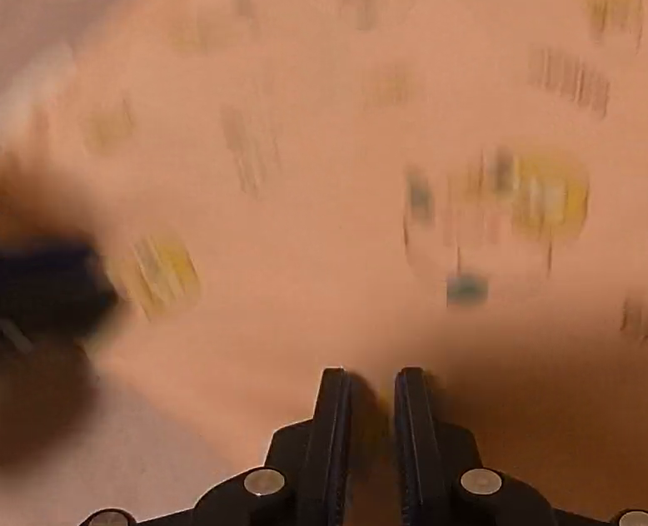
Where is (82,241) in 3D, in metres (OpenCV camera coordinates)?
(-0.094, -0.008, 0.183)

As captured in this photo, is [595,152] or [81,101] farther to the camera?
[81,101]

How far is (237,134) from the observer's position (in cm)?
16.9

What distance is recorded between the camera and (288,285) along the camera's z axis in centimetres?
13.8

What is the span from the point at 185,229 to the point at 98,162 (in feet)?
0.190

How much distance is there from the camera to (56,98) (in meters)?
0.213

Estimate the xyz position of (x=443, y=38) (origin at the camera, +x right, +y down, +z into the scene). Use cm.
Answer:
(4.0, -7.8, 16.1)

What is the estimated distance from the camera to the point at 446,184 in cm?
13.3

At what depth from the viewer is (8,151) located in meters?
0.207

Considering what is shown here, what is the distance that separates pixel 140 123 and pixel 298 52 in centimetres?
6.7

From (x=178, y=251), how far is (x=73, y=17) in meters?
0.269

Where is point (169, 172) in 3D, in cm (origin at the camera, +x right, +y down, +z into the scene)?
(-5.4, -3.1, 17.1)

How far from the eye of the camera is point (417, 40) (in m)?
0.164

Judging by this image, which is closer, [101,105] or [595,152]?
[595,152]

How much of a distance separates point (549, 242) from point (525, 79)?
5.8 centimetres

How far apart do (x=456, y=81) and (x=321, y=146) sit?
47 mm

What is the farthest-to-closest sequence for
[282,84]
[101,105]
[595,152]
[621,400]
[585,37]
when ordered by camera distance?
[101,105], [282,84], [585,37], [595,152], [621,400]

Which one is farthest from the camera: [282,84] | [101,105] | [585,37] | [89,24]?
[89,24]

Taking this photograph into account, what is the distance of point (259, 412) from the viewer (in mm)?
128

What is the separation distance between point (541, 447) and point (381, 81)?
0.120 meters

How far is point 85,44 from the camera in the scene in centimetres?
28.0

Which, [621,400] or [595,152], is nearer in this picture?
[621,400]

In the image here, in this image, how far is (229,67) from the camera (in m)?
0.186
